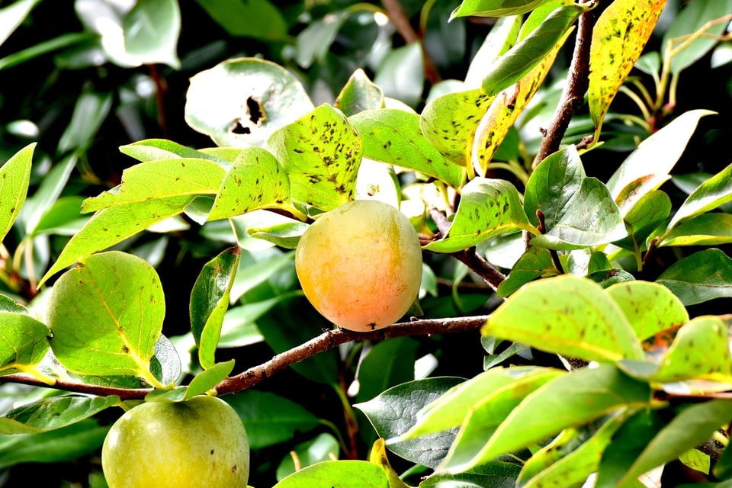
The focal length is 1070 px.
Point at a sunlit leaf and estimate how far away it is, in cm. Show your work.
Pixel: (564, 407)
Edge pixels: (438, 468), (645, 383)
Size in pixels = √((645 − 438)² + (468 − 383)²) = 224 px
Physical size ≈ 9.5 cm
Distance from the camera = focal length × physical size ÷ size in pixels = 1070 × 9.5 ÷ 224 = 45.4 cm
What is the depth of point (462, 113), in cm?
65.2
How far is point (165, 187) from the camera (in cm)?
61.9
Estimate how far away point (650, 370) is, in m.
0.444
